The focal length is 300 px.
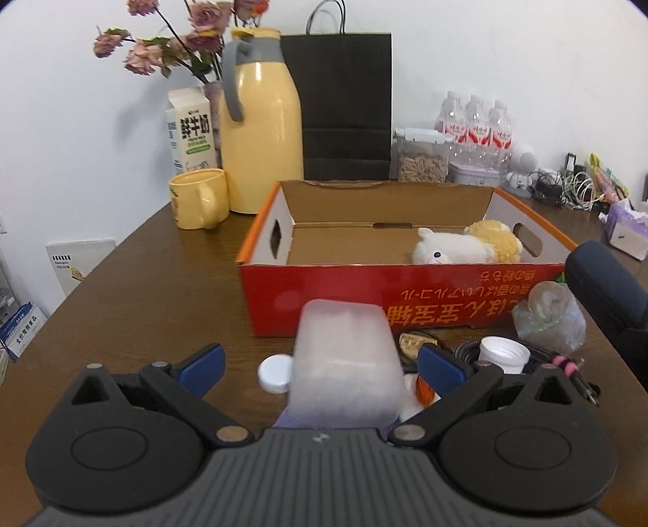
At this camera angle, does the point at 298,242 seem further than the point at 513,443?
Yes

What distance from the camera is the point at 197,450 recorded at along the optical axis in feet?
0.166

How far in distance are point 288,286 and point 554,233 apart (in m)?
0.298

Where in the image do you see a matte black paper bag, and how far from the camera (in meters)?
[348,106], 0.519 meters

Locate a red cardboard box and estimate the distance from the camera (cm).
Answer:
(324, 296), 21.9 cm

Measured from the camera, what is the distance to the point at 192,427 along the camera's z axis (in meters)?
0.063

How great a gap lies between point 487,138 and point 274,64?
0.495m

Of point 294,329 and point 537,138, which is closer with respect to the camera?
point 294,329

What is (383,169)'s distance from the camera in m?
0.575

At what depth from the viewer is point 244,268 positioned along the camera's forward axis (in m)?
0.207

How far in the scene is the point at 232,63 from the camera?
1.080ft

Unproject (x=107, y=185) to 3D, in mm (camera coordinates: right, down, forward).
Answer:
(-646, -257, 716)

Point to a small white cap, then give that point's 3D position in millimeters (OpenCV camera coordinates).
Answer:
(276, 373), at (-33, 72, 204)

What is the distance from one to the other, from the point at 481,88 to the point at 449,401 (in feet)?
2.510

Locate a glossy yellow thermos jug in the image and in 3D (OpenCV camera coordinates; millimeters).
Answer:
[263,134], at (-90, -208, 422)

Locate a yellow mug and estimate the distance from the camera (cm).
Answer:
(199, 199), 41.4 cm

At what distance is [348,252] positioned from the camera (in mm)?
371

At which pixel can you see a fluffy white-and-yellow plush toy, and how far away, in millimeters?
(466, 245), 279 millimeters

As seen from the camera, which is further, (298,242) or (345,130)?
(345,130)

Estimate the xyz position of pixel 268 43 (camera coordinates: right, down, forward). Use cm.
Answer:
(-8.5, -35.4, 37.0)

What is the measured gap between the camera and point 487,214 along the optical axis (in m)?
0.416

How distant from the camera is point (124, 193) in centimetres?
73.1

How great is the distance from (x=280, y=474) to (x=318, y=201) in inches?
15.39
